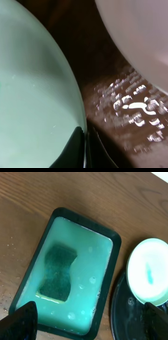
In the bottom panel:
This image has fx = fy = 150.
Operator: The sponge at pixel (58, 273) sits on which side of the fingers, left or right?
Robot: left
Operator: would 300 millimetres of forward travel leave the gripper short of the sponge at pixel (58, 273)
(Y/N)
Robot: N
